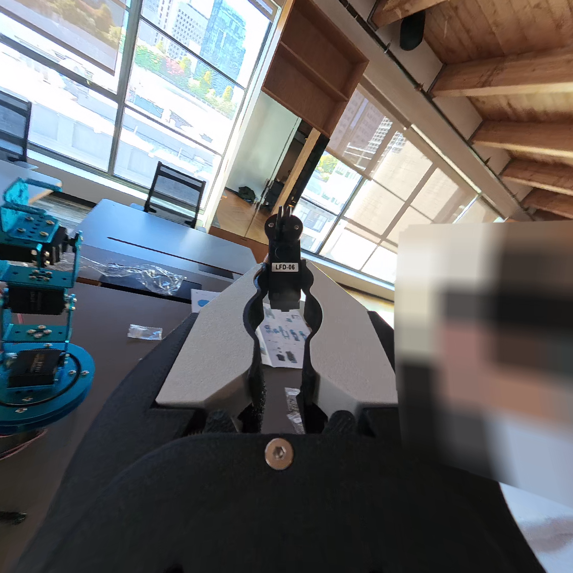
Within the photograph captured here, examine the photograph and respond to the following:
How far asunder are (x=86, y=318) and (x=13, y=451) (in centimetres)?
25.4

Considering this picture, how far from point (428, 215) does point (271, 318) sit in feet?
17.19

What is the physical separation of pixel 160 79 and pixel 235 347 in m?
3.73

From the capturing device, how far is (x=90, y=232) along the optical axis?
1.40 metres

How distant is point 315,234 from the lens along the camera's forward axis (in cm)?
443.8

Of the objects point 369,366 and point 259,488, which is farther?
point 369,366

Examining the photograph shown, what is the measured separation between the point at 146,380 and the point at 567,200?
691.5 cm

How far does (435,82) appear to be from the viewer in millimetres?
3188

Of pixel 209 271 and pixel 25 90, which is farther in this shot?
pixel 25 90

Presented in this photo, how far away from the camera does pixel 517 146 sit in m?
3.30

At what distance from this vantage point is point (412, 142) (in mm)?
3839

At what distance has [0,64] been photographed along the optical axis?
7.499 feet

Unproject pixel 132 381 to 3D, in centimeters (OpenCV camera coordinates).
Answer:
(-4.4, 2.7, 6.9)

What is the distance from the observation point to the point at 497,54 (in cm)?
259.1

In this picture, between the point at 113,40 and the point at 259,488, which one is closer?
the point at 259,488

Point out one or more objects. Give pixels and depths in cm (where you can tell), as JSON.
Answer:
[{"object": "black chair", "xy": [175, 192], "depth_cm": 231.4}, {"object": "dark table", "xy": [124, 310], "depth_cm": 56.2}, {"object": "crumpled clear plastic wrap", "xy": [145, 276]}, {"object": "small black servo motor", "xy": [283, 263], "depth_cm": 13.6}, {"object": "blue metal robot arm kit", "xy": [37, 310], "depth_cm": 26.4}, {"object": "white instruction sheet", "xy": [283, 341], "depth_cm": 75.3}]

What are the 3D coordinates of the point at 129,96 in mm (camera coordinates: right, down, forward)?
(-1742, -2102, 2665)

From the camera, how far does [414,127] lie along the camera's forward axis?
11.490 ft
